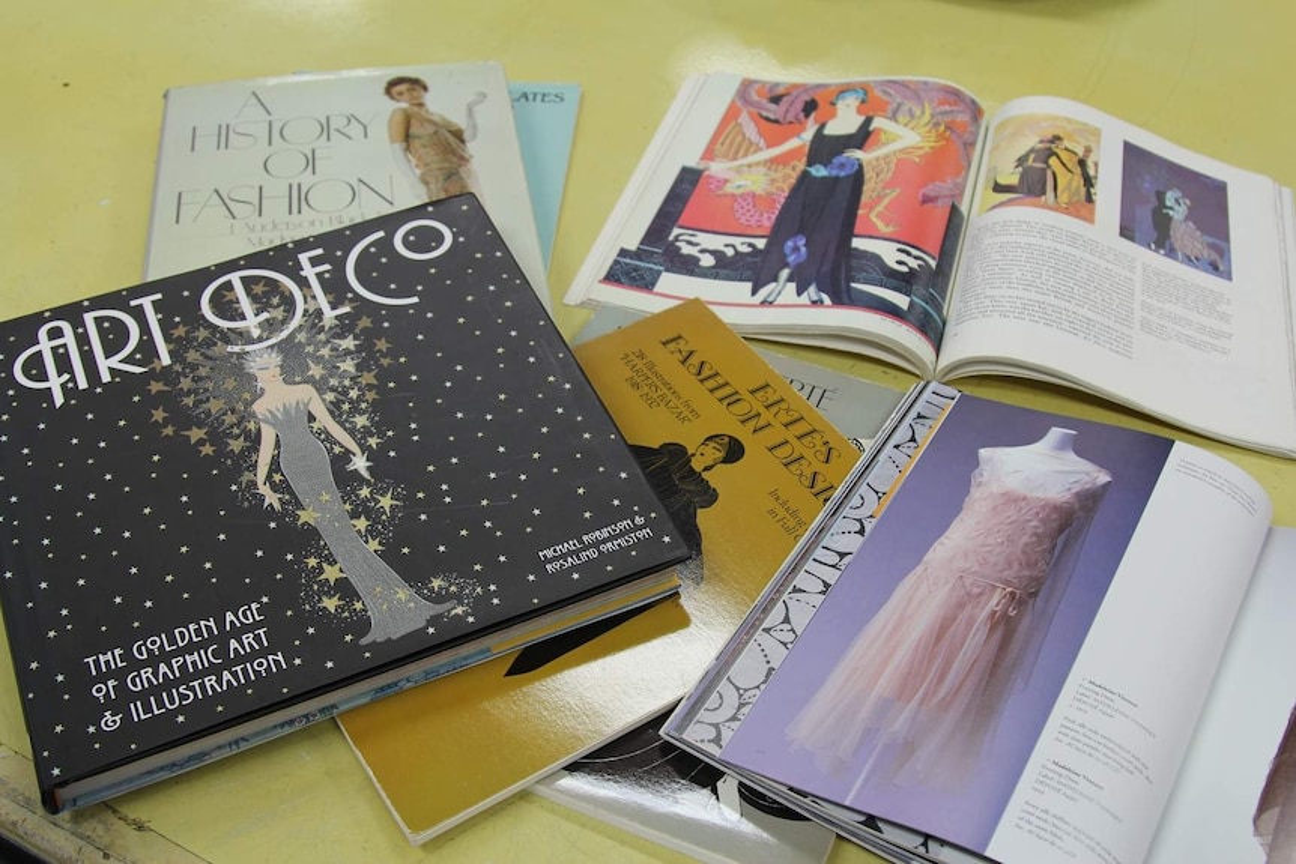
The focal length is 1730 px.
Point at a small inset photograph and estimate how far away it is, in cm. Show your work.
Location: (1174, 212)
Edges: (1125, 143), (1232, 280)
Span in the image = √((1232 - 1125)² + (280 - 143)²) = 174 px
Actual span ≈ 10.2 cm
Depth = focal length × actual span / span in the image = 1730 × 10.2 / 174 = 101.4 cm
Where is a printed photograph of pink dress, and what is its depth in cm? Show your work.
Location: (958, 619)
Edges: (832, 800), (1093, 425)
Span in the image = √((1093 - 832)² + (800 - 425)²) = 457 px
Actual span ≈ 20.8 cm
Depth = focal length × actual span / span in the image = 1730 × 20.8 / 457 = 78.7 cm
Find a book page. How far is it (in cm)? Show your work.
Location: (797, 212)
Edges: (602, 233), (965, 191)
Span in the image = √((965 - 602)² + (233 - 191)²) = 365 px
Actual span ≈ 21.3 cm
Depth = focal length × actual span / span in the image = 1730 × 21.3 / 365 = 101.0 cm
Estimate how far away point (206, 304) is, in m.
0.876
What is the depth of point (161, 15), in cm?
117.0
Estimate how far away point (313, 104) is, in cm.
105.6
